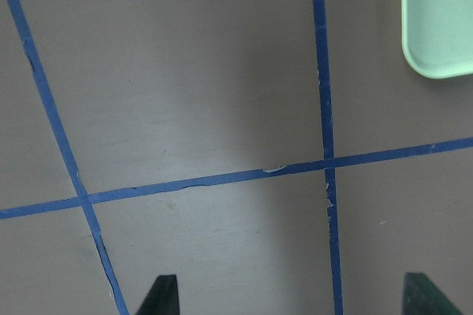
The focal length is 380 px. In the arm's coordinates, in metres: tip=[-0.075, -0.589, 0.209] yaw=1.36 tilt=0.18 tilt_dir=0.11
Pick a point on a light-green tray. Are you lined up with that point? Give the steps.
Light-green tray: at (453, 38)
Spot straight below the gripper: (266, 150)
Error right in the picture ≈ 0.163 m
Error up in the picture ≈ 0.095 m
Picture right, in the arm's axes = (cos(yaw), sin(yaw)) = (cos(1.36), sin(1.36)) = (0.209, 0.978)
Picture up, in the arm's axes = (-sin(yaw), cos(yaw)) = (-0.978, 0.209)
Move = error right * picture right + error up * picture up = 0.163 * (0.209, 0.978) + 0.095 * (-0.978, 0.209) = (-0.059, 0.179) m
Goal = tip + move = (-0.075, -0.589) + (-0.059, 0.179) = (-0.134, -0.410) m
Distance to move = sqrt((-0.059)^2 + 0.179^2) = 0.188 m
Lined up (within 0.02 m)? 0.188 >= 0.02, so no
